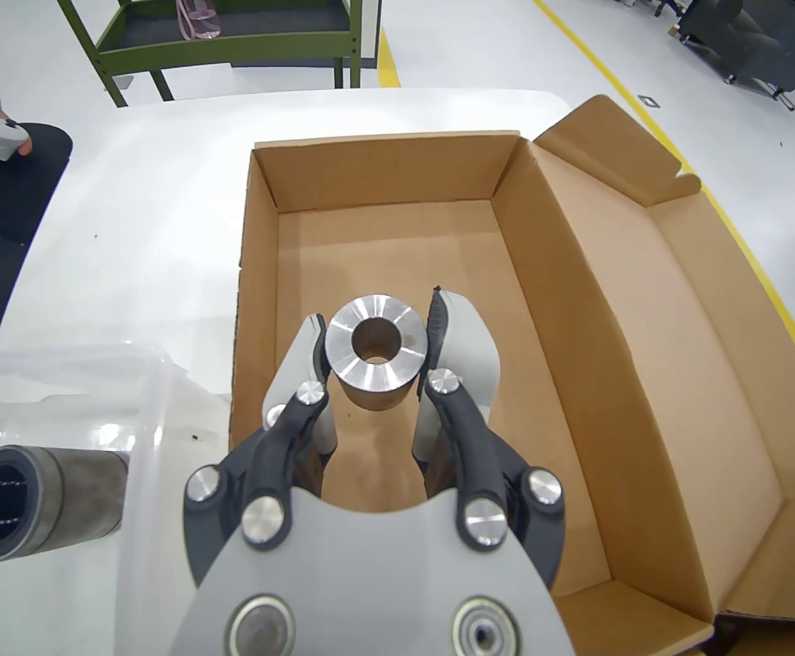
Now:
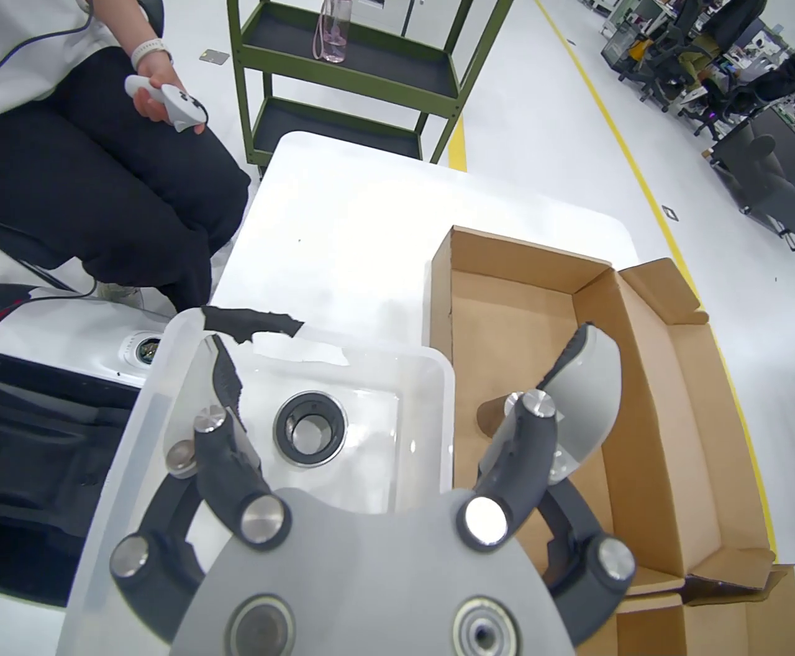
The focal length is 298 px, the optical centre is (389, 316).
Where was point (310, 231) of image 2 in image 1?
[112, 219]
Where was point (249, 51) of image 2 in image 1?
[111, 56]
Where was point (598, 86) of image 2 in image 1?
out of view
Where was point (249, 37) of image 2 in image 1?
[112, 45]
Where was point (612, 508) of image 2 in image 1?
[593, 503]
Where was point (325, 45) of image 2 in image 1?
[194, 23]
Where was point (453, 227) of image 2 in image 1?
[255, 146]
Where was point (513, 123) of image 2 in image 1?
[451, 53]
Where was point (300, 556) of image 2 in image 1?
on the gripper
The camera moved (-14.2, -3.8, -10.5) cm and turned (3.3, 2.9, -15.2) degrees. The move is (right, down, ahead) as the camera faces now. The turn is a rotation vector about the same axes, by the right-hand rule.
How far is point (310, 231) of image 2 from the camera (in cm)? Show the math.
Same point in image 1: (112, 219)
Lens distortion: too large to triangulate
Depth ≈ 36.2 cm
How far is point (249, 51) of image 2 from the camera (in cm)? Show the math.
Same point in image 1: (111, 56)
Lens distortion: too large to triangulate
Depth ≈ 73.5 cm
